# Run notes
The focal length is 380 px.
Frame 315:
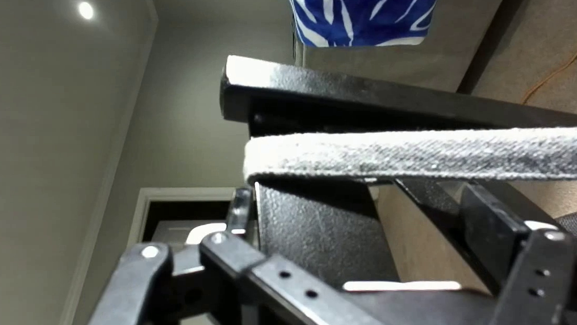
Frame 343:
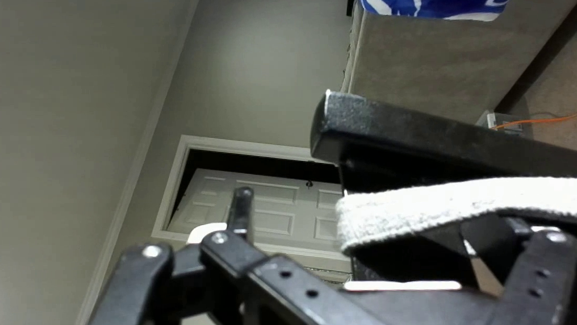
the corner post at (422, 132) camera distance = 0.2 m
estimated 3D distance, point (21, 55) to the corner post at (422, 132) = 2.4 m
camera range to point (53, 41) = 2.2 m
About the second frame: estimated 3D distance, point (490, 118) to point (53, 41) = 2.3 m
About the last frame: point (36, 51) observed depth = 2.1 m
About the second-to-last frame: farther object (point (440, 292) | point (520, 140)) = point (520, 140)
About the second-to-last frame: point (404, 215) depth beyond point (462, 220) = 2.6 m
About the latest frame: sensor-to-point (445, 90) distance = 1.6 m
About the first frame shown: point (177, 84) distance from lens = 4.1 m
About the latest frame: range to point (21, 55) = 2.0 m
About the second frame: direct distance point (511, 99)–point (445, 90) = 0.4 m
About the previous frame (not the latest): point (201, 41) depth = 4.4 m
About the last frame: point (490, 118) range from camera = 1.7 m
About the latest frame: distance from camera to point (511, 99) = 1.7 m
